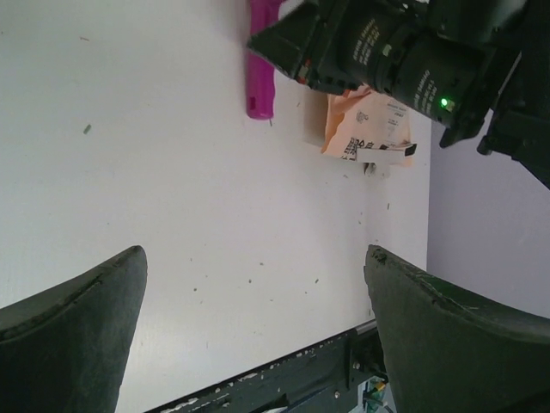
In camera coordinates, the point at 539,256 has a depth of 73.4 centimeters.
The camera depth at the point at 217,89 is 34.4 centimeters.
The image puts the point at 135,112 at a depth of 28.1 centimeters.
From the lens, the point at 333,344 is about 51.7 centimeters away.
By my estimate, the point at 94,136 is 25.8 centimeters from the camera.
